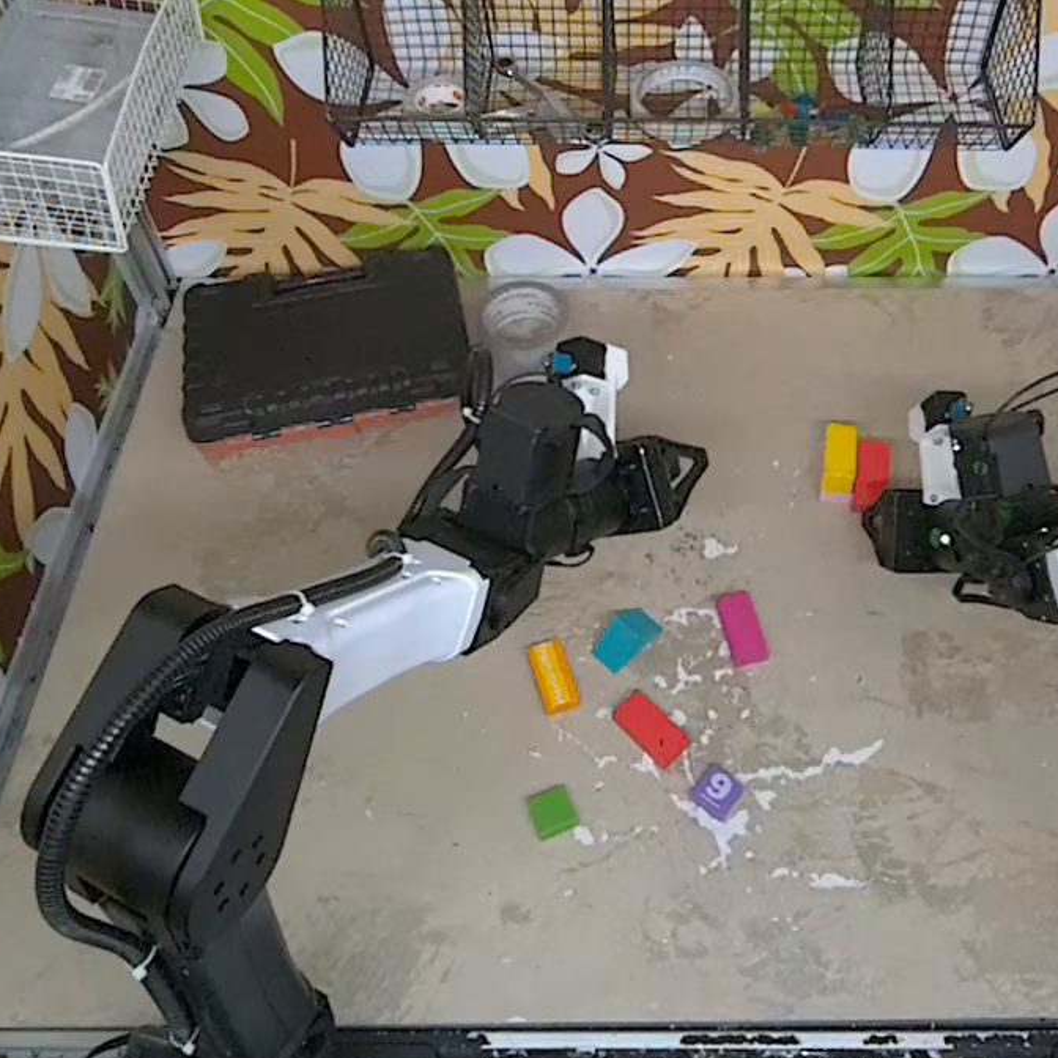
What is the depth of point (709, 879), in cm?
84.9
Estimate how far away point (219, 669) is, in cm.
52.3
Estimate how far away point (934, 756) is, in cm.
90.7
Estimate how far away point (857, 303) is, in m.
1.226
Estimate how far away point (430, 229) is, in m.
1.219
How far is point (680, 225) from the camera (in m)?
1.223
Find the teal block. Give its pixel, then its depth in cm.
(628, 632), 95.2 cm
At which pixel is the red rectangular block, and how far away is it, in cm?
(635, 715), 93.1 cm
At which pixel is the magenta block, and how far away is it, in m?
(748, 646), 0.963 m
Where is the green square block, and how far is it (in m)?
(551, 810), 0.885 m
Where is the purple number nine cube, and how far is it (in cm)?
(720, 792), 87.6 cm
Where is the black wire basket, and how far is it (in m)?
(482, 14), 0.985 m
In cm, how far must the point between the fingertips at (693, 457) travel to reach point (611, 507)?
12.1
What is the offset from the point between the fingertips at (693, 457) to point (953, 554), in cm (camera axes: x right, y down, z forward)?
19.9, 7.4, -2.1
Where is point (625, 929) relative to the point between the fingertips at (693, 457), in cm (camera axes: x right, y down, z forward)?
-5.2, 33.6, -7.9
